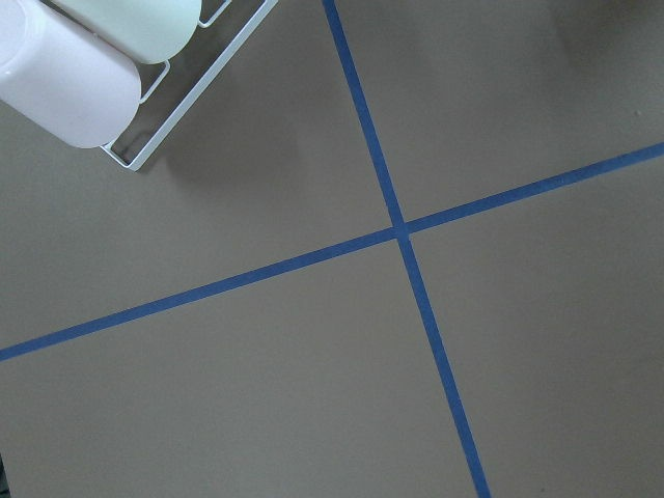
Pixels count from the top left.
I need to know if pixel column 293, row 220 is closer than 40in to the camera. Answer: yes
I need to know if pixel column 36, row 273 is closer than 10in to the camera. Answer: no
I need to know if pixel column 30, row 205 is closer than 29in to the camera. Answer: yes
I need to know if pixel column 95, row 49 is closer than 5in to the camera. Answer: no
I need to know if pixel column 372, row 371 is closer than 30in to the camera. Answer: yes
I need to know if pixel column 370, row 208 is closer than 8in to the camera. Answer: no
